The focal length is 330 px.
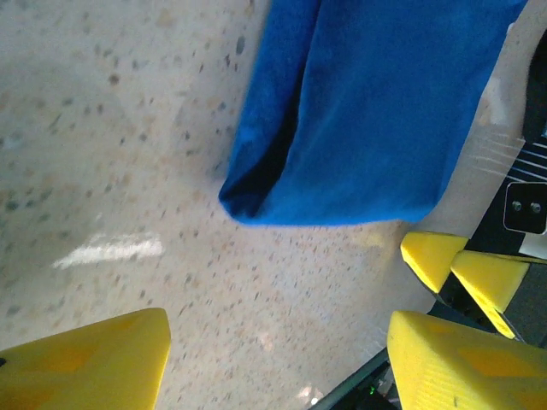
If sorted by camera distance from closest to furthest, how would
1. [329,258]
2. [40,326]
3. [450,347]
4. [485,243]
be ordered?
[450,347], [40,326], [329,258], [485,243]

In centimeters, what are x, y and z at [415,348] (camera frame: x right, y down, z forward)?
(3.3, 3.3, 7.7)

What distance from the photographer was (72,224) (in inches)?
3.62

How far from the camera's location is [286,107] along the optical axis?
0.120m

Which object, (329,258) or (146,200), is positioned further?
(329,258)

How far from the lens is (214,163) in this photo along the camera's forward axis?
0.387ft

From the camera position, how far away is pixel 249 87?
11.2 cm

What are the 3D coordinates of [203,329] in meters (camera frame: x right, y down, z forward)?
(-0.033, 0.059, 0.158)

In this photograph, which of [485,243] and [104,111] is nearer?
[104,111]

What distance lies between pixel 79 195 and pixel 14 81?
0.031 m

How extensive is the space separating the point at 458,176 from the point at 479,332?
1.123 ft

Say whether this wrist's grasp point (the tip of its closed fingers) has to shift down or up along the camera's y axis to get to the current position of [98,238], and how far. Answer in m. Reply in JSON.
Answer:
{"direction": "up", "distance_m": 0.024}

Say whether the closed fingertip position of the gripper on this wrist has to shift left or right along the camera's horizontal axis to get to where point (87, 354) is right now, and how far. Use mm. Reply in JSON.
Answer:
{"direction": "left", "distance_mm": 41}

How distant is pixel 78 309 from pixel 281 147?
0.087m

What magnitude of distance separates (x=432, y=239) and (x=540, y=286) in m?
0.099

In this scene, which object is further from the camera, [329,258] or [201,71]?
[329,258]

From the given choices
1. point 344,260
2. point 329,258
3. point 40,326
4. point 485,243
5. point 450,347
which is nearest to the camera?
point 450,347

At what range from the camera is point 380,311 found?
15.43 inches

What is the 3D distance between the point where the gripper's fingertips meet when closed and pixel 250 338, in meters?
0.112

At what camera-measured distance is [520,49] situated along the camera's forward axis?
1.070ft

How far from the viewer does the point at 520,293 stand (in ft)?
0.658

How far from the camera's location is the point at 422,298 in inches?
21.96

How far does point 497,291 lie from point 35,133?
0.797 feet

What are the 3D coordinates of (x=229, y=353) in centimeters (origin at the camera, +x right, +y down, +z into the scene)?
(-2.5, 8.3, 18.5)

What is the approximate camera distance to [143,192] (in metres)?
0.103

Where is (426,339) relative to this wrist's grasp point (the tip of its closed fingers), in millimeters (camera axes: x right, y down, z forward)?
(32, -5, -21)

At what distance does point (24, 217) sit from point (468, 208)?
0.556m
